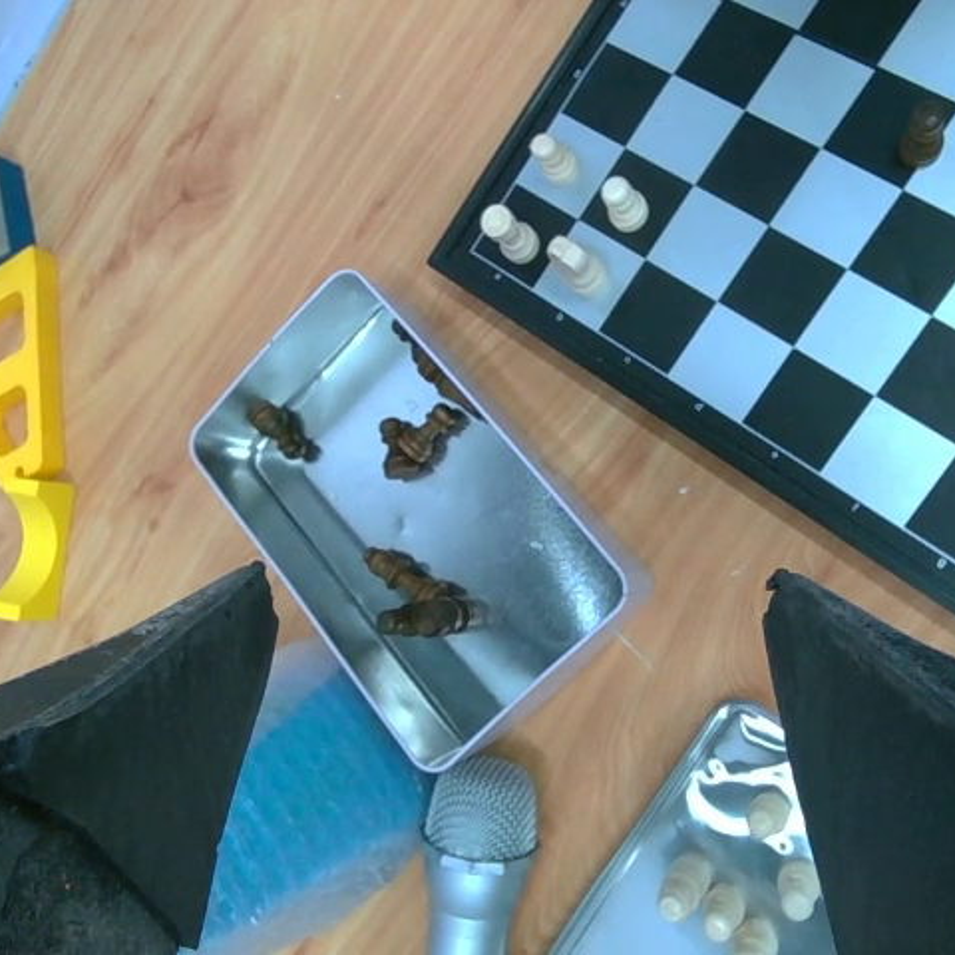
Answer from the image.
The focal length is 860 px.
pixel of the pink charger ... Can't see any pink charger
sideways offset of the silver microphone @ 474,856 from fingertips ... Left: 2 cm
